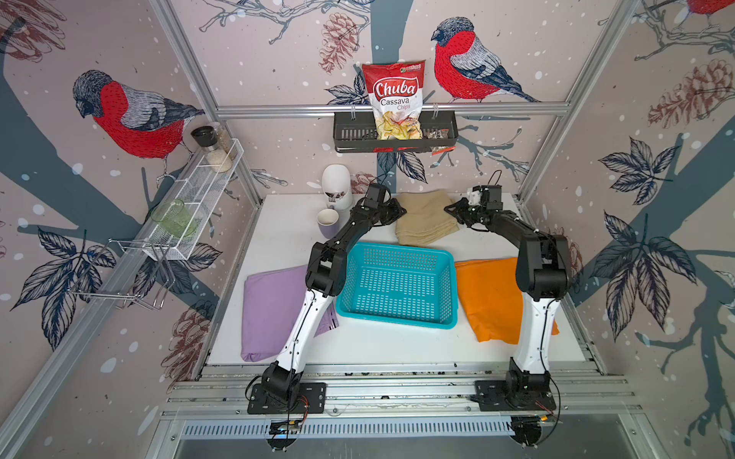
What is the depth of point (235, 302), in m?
0.93
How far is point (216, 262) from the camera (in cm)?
98.6
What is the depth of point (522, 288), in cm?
62.2
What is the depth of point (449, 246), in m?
1.06
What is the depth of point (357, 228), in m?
0.81
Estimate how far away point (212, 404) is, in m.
0.75
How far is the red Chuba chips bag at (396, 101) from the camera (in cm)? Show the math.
Opposite edges: (370, 103), (422, 99)
Real size ≈ 15.9 cm
Size in pixels = sqrt((422 - 370)^2 + (103 - 99)^2) = 52 px
Focal length ≈ 280 px
Depth = focal length * real size / size in pixels = 280 * 15.9 / 52 = 85.6 cm
